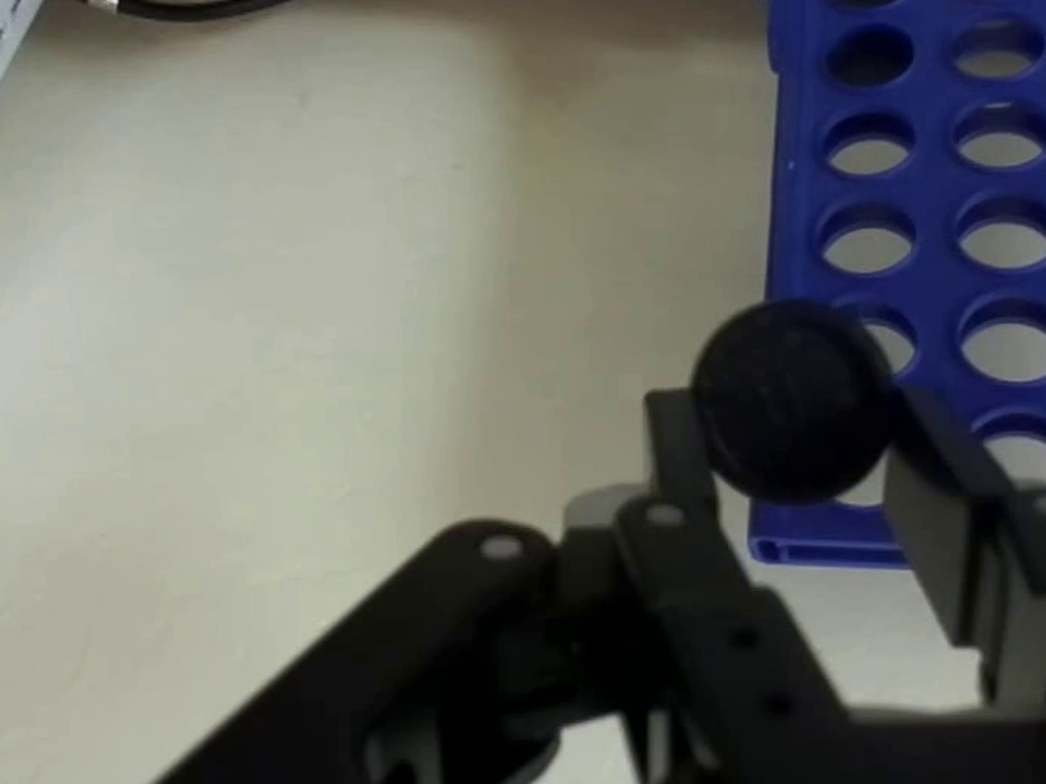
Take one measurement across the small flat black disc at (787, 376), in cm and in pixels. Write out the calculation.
Real size ≈ 3.1 cm
Edge pixels: (763, 304), (829, 500)
Size in pixels = √((829 − 763)² + (500 − 304)²) = 207 px
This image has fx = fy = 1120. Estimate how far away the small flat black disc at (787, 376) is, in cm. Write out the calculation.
Distance from the camera = focal length × real size / size in pixels = 1120 × 3.1 / 207 = 16.8 cm
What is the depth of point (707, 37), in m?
0.463
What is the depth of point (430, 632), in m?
0.105
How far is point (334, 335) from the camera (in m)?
0.393
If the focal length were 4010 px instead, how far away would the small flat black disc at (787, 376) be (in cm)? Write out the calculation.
Distance from the camera = focal length × real size / size in pixels = 4010 × 3.1 / 207 = 60.1 cm
